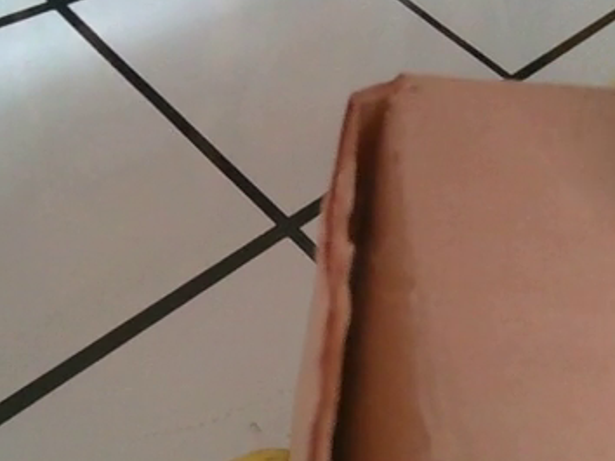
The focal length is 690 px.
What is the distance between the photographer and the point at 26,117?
0.171 metres

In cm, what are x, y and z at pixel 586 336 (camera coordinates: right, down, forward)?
(1.6, 0.6, 3.8)

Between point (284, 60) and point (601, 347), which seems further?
point (284, 60)

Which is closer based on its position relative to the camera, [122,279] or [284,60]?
[122,279]

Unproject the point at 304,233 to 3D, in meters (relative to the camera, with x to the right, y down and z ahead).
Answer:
(-0.001, 0.001, 0.167)

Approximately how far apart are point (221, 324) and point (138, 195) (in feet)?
0.129

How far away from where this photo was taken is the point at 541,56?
0.762ft

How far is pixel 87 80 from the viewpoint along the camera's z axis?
183 millimetres

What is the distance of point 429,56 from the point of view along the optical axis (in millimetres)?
220

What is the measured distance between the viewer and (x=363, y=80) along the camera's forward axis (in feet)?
0.676

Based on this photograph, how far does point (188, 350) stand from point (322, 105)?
0.282 feet

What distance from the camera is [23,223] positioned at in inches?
5.98

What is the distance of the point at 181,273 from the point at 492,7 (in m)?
0.158

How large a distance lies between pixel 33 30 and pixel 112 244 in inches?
3.02

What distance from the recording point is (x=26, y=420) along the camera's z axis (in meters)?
0.126

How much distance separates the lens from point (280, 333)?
0.149 metres

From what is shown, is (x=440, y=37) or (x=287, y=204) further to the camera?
(x=440, y=37)

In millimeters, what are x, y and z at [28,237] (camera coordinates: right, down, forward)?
(-62, 2, 150)

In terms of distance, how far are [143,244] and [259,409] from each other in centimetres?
4.7

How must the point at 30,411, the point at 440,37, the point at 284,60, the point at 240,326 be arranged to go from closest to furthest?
the point at 30,411
the point at 240,326
the point at 284,60
the point at 440,37

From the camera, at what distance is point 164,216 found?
0.161 meters

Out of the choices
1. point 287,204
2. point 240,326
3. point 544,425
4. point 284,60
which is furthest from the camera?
point 284,60

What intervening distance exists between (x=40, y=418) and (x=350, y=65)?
5.26 inches
